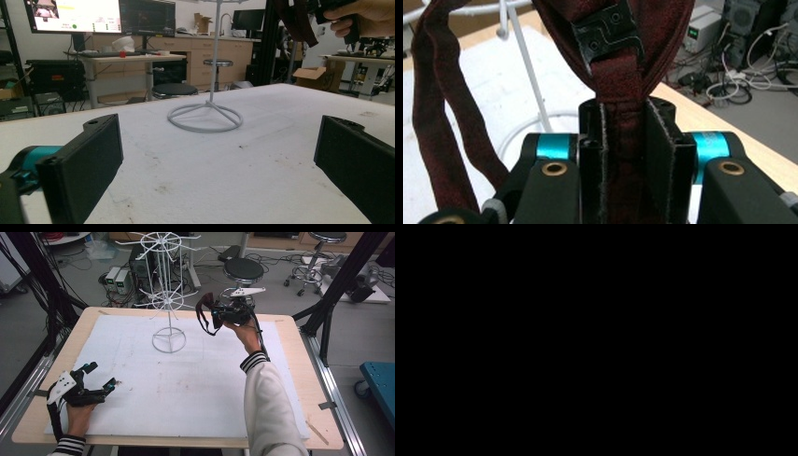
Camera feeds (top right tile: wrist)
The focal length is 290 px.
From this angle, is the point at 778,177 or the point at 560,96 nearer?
the point at 778,177

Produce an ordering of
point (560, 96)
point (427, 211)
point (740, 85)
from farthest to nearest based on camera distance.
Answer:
point (740, 85) > point (560, 96) > point (427, 211)

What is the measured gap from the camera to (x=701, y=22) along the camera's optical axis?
5.170ft

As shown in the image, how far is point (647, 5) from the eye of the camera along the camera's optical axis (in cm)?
9.9

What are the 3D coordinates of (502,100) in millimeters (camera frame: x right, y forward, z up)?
(-141, 416, 17)

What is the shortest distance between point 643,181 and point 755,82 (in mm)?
1483

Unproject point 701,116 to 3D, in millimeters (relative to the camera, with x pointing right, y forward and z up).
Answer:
(134, 391, -6)

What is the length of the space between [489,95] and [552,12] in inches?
14.32

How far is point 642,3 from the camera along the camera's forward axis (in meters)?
0.099

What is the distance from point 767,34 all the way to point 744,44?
12.2 centimetres

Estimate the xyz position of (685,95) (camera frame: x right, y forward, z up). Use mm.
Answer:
(401, 1396, 80)

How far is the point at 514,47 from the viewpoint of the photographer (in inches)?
20.73

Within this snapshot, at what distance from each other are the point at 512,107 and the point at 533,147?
338 millimetres

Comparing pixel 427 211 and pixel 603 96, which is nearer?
pixel 603 96

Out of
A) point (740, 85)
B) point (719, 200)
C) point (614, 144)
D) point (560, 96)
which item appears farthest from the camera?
point (740, 85)

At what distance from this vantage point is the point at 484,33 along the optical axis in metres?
0.588

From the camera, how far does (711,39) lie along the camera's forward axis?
5.223ft

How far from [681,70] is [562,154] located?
5.039 ft

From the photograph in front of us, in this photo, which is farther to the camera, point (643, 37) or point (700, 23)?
point (700, 23)

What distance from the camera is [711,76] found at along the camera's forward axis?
145.7 centimetres

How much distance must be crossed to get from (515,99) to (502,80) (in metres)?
0.058

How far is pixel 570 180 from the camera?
6.3 centimetres

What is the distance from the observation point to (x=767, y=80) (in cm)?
138.8
